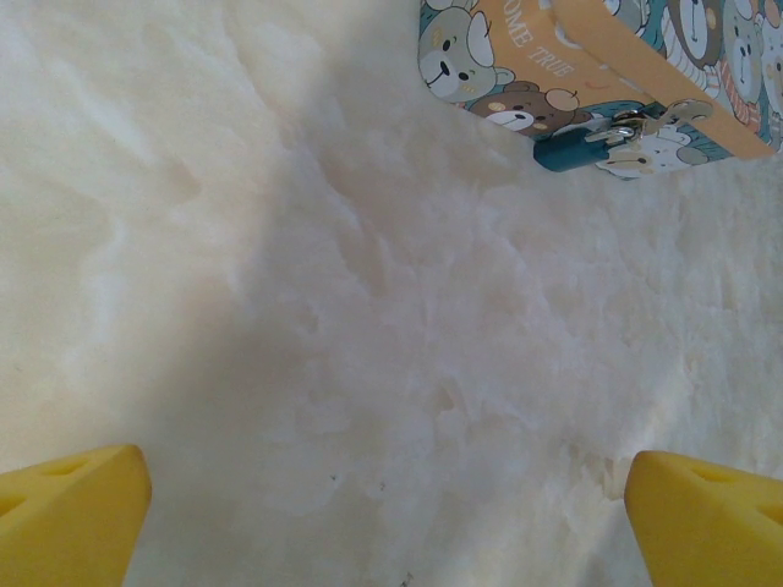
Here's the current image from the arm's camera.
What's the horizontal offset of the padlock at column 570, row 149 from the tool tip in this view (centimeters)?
From here, 8.3 cm to the right.
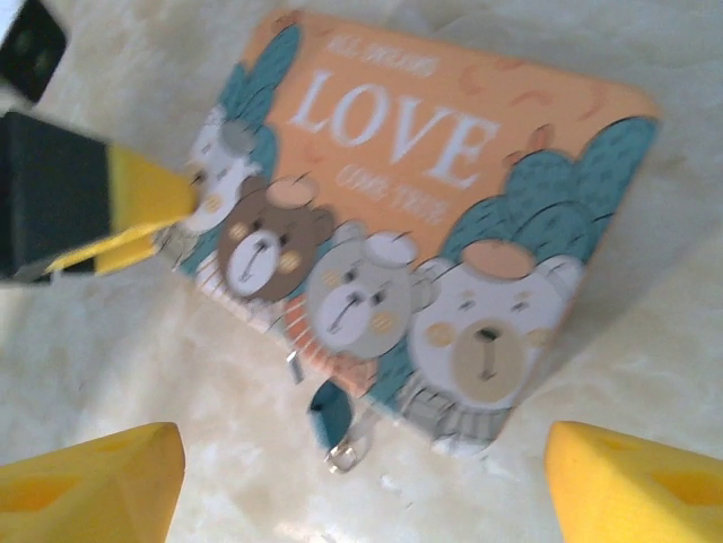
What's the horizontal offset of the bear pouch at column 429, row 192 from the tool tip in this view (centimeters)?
From here, 2.4 cm to the right.
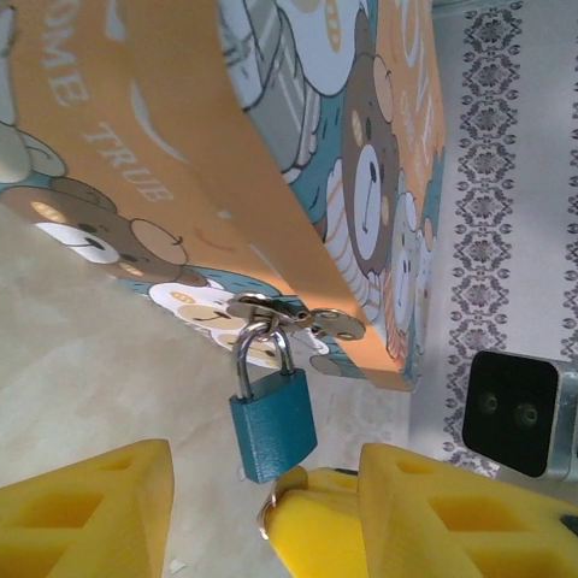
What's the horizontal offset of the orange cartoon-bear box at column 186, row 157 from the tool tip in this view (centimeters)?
From here, 1.2 cm to the left.
